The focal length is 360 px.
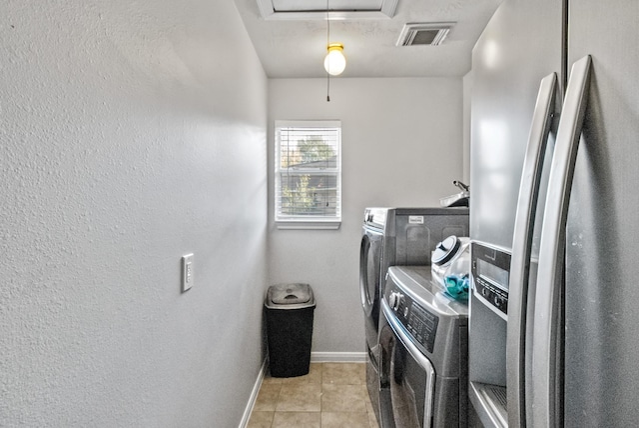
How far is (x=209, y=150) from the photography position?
1.56 meters

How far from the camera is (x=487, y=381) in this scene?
95 cm

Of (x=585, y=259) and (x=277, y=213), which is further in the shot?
(x=277, y=213)

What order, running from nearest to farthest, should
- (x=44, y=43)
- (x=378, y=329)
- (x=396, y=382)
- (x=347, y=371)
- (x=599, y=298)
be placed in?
(x=599, y=298), (x=44, y=43), (x=396, y=382), (x=378, y=329), (x=347, y=371)

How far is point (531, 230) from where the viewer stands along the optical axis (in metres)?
0.61

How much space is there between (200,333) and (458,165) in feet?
8.58

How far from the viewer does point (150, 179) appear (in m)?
1.02

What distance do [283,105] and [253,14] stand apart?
1107 millimetres

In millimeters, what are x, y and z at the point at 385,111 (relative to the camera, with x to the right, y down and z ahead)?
(593, -914, 3203)

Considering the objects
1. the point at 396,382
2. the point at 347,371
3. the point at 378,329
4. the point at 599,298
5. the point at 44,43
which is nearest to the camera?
the point at 599,298

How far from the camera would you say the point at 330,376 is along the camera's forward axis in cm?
294

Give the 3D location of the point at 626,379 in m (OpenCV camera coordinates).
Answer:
(0.37, 0.20, 0.43)

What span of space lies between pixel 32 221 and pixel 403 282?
4.35ft

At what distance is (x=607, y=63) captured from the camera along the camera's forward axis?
47 centimetres

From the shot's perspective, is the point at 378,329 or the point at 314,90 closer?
the point at 378,329

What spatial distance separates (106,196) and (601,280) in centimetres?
92

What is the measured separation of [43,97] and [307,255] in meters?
2.68

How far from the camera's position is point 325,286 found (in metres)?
3.23

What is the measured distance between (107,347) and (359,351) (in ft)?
8.94

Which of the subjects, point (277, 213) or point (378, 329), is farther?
point (277, 213)

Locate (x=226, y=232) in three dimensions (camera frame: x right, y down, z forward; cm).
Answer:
(-47, 9, 182)

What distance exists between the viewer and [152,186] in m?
1.03

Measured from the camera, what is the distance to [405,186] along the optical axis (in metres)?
3.20
